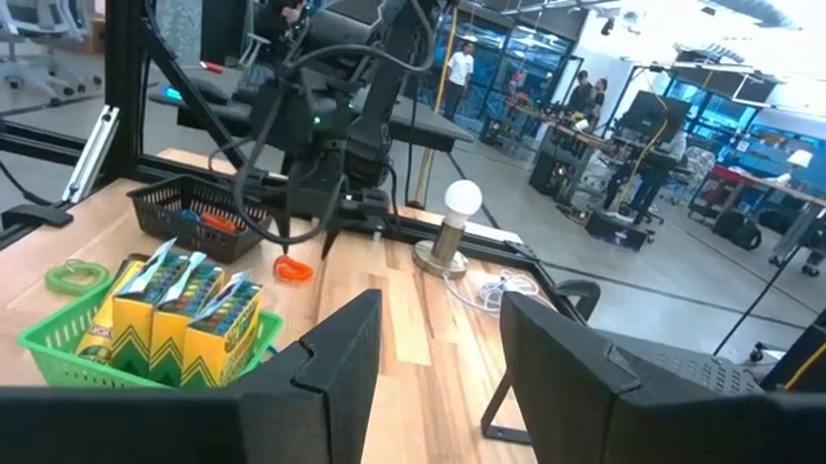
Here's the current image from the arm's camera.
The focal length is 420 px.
Input: Looking at a transparency of this image from the side where it reads correctly, is the green basket at [75, 335] to the left or right?
Output: Left.
Input: Which half of the frame is the worse place to drop a tool that must not touch the part of the boxes at [180, 315], left or right?
Output: Left.
Input: If the robot was trying to centre the green basket at [75, 335], did its aim overshoot to the right?
Output: Yes.
